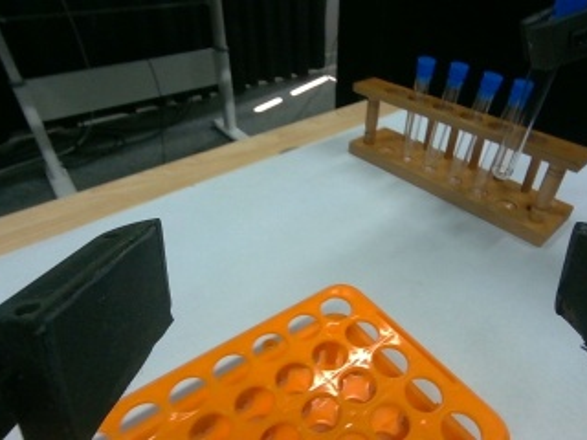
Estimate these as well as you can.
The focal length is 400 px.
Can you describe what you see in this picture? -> An orange plastic rack with round holes sits on a white tabletop between two black gripper fingers, with a wooden rack of blue-capped test tubes behind it and another black gripper part at the top right.
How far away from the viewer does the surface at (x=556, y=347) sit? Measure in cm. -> Somewhere near 25.8 centimeters.
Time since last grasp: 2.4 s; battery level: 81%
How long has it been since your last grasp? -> It has been 2.4 s since my last grasp.
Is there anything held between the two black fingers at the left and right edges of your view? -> No, I can't see anything held between those two fingers.
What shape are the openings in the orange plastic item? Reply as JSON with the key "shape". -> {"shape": "round"}
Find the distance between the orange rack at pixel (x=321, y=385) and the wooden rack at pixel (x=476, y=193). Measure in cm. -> Approximately 27.2 centimeters.
